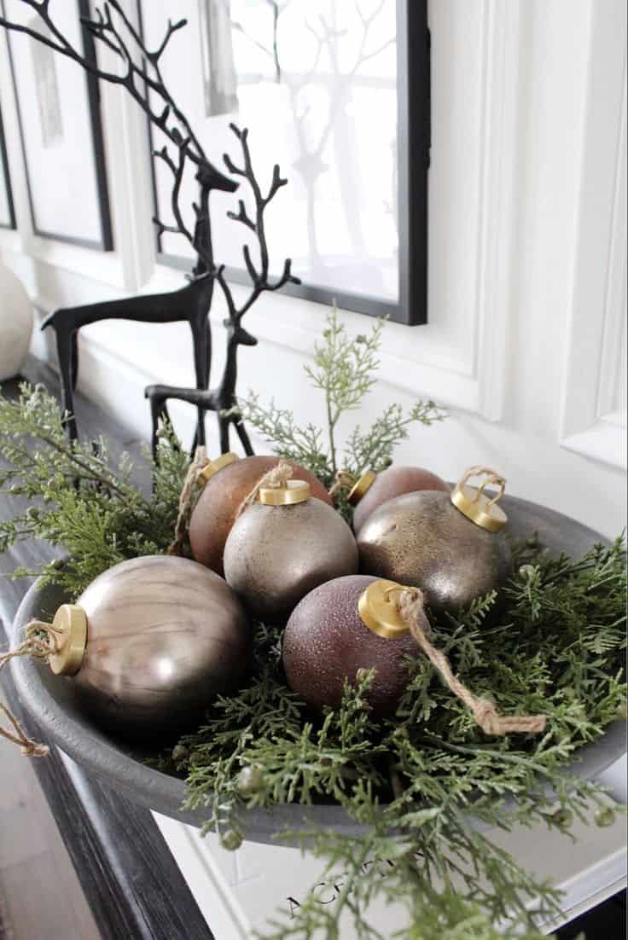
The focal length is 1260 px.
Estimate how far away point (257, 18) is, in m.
1.18
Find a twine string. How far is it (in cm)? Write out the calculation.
Position in the image: (454, 682)
Edges: (398, 600), (516, 734)
Apparent span = sqrt((516 - 398)^2 + (734 - 600)^2) = 179 px
Actual span: about 8.2 cm
Distance from the camera = focal length * actual span / apparent span = 1260 * 8.2 / 179 = 57.7 cm
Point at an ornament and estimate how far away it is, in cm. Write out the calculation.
Position in the image: (376, 646)
Edges: (292, 616), (545, 721)
Apparent span = sqrt((545 - 292)^2 + (721 - 616)^2) = 274 px
Actual span: about 13.9 cm
Distance from the camera = focal length * actual span / apparent span = 1260 * 13.9 / 274 = 63.9 cm
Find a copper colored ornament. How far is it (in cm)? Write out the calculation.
Position in the image: (151, 644)
Edges: (61, 674), (243, 612)
Apparent span = sqrt((243 - 61)^2 + (674 - 612)^2) = 192 px
Actual span: about 10.1 cm
Distance from the camera = focal length * actual span / apparent span = 1260 * 10.1 / 192 = 66.3 cm
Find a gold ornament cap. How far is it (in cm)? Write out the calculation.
Position in the image: (68, 639)
Edges: (65, 675), (73, 604)
Apparent span = sqrt((73 - 65)^2 + (675 - 604)^2) = 71 px
Actual span: about 3.8 cm
Distance from the camera = focal length * actual span / apparent span = 1260 * 3.8 / 71 = 67.4 cm
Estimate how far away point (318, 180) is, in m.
1.14
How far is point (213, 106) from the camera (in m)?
1.31
